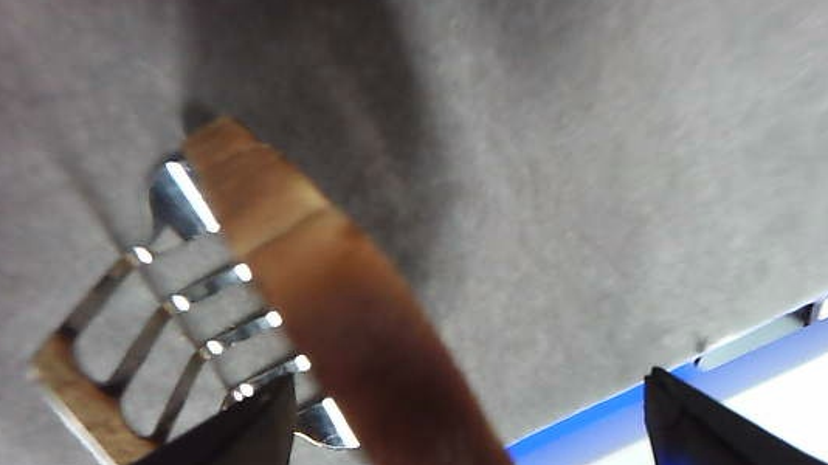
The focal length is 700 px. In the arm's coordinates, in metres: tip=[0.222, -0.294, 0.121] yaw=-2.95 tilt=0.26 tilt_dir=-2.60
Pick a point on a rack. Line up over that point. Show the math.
Rack: pixel (151, 346)
Going straight down, the gripper lands at: (471, 394)
Offset right in the picture ≈ -0.078 m
Offset up in the picture ≈ -0.027 m (as if seen from straight overhead; perspective puts the point's pixel above the landing spot)
Picture right, in the arm's axes = (cos(yaw), sin(yaw)) = (cos(-2.95), sin(-2.95)) = (-0.982, -0.190)
Picture up, in the arm's axes = (-sin(yaw), cos(yaw)) = (0.190, -0.982)
Move = offset right * picture right + offset up * picture up = -0.078 * (-0.982, -0.190) + (-0.027) * (0.190, -0.982) = (0.071, 0.041) m
Target = tip + move = (0.222, -0.294) + (0.071, 0.041) = (0.293, -0.253) m
Distance to move = sqrt(0.071^2 + 0.041^2) = 0.082 m
Lined up to begin with (within 0.02 m)? 0.082 >= 0.02, so no
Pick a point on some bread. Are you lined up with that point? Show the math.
Bread: pixel (383, 346)
Going straight down, the gripper lands at: (471, 394)
Offset right in the picture ≈ -0.019 m
Offset up in the picture ≈ 0.020 m
Picture right, in the arm's axes = (cos(yaw), sin(yaw)) = (cos(-2.95), sin(-2.95)) = (-0.982, -0.190)
Picture up, in the arm's axes = (-sin(yaw), cos(yaw)) = (0.190, -0.982)
Move = offset right * picture right + offset up * picture up = -0.019 * (-0.982, -0.190) + 0.020 * (0.190, -0.982) = (0.022, -0.016) m
Target = tip + move = (0.222, -0.294) + (0.022, -0.016) = (0.244, -0.310) m
Distance to move = sqrt(0.022^2 + (-0.016)^2) = 0.027 m
Lined up (within 0.02 m)? 0.027 >= 0.02, so no
